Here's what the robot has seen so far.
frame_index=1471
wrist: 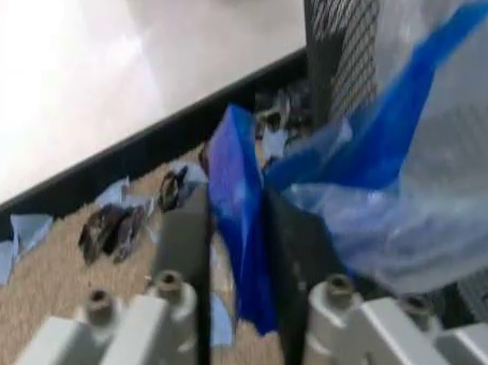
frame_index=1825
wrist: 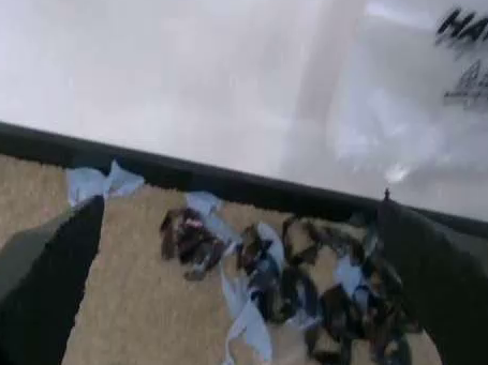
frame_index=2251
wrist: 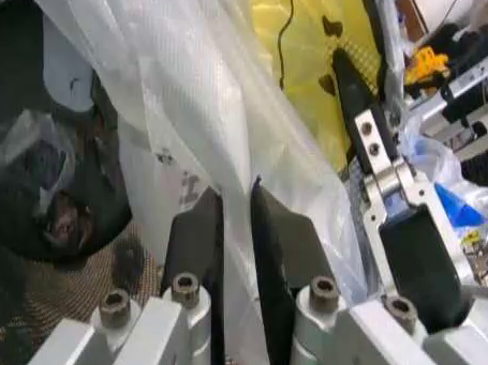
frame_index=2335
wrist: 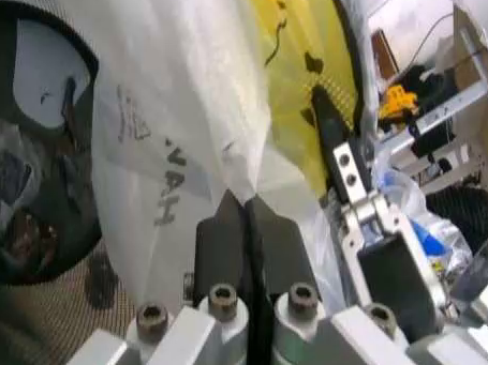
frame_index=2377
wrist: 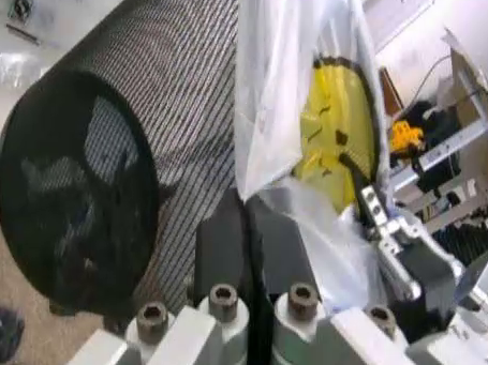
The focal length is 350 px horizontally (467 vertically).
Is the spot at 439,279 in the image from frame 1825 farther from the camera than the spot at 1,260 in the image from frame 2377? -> nope
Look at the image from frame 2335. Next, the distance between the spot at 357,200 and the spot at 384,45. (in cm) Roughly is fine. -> 446
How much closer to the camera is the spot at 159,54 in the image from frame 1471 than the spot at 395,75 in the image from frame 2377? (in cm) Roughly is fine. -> 386
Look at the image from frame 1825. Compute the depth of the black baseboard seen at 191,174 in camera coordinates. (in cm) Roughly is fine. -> 50
